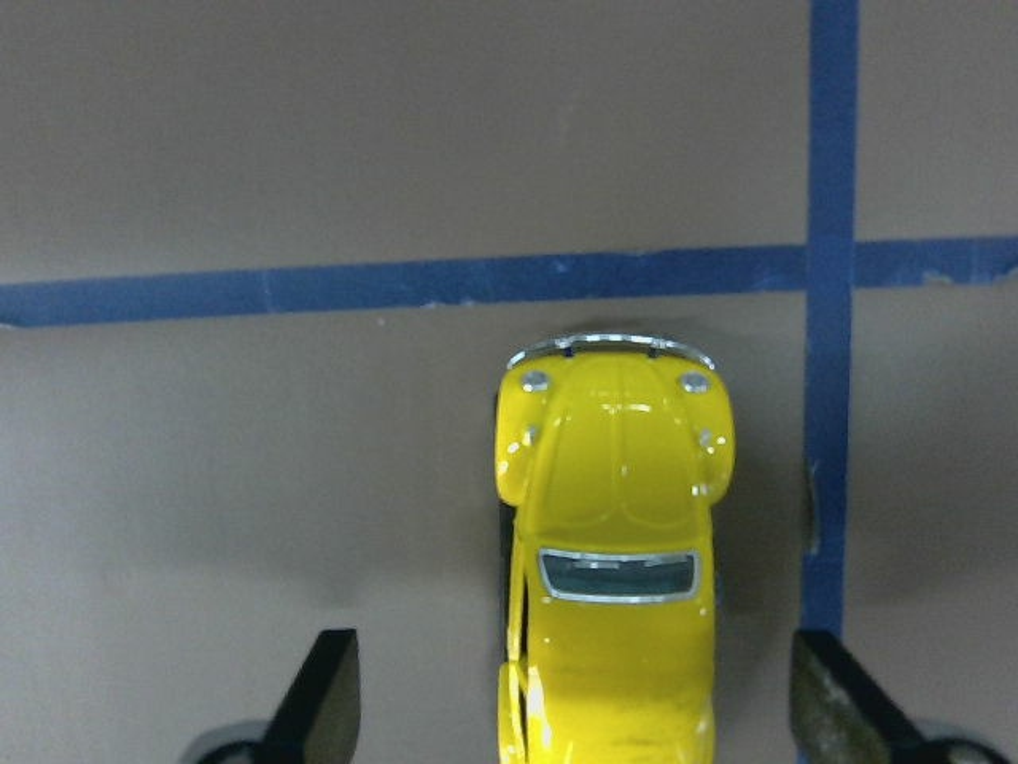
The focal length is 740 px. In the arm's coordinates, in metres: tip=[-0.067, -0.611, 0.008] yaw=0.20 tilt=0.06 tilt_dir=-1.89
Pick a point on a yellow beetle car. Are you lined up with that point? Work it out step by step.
Yellow beetle car: at (614, 527)
Where the gripper would land: (570, 648)
Gap right in the picture: about 0.008 m
Gap up in the picture: about 0.032 m
Picture right, in the arm's axes = (cos(yaw), sin(yaw)) = (cos(0.20), sin(0.20)) = (0.980, 0.199)
Picture up, in the arm's axes = (-sin(yaw), cos(yaw)) = (-0.199, 0.980)
Move = gap right * picture right + gap up * picture up = 0.008 * (0.980, 0.199) + 0.032 * (-0.199, 0.980) = (0.001, 0.033) m
New position = tip + move = (-0.067, -0.611) + (0.001, 0.033) = (-0.066, -0.578) m
Length of the move = sqrt(0.001^2 + 0.033^2) = 0.033 m
Lined up (within 0.02 m)? 0.033 >= 0.02, so no
